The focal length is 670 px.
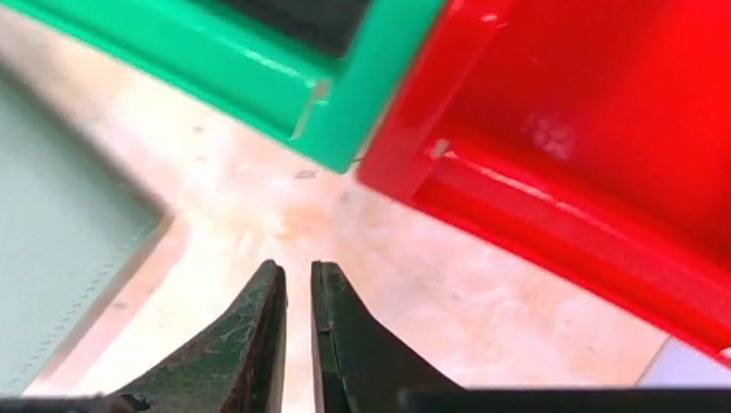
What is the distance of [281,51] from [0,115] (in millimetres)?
90

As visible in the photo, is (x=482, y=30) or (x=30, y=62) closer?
(x=482, y=30)

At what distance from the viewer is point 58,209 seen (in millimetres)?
185

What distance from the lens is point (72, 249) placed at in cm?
18.6

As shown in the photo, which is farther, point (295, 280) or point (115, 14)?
point (295, 280)

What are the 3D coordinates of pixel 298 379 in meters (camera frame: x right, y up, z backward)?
(-0.021, -0.054, -0.209)

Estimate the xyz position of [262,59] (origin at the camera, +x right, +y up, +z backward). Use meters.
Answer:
(-0.024, 0.034, -0.151)

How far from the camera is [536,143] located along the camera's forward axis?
7.70 inches

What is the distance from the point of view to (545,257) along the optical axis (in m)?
0.167

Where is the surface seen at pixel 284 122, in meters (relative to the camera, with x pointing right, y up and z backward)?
(-0.020, 0.020, -0.162)

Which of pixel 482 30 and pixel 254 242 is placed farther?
pixel 254 242

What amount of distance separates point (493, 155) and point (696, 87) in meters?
0.080

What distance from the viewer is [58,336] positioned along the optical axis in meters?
0.189

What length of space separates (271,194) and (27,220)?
0.071 meters

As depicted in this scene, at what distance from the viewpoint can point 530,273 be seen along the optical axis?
0.204 meters

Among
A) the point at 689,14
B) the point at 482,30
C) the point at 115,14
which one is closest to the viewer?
the point at 482,30

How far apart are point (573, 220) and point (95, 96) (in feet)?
0.460

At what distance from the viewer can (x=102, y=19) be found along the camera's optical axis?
6.21 inches

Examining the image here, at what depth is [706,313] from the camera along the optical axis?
16.8cm

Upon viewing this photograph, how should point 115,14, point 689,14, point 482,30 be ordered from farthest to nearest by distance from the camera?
point 689,14 → point 115,14 → point 482,30

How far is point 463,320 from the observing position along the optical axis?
0.206 meters

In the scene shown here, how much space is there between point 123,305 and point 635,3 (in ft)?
0.578

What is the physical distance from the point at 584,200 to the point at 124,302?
13.8cm
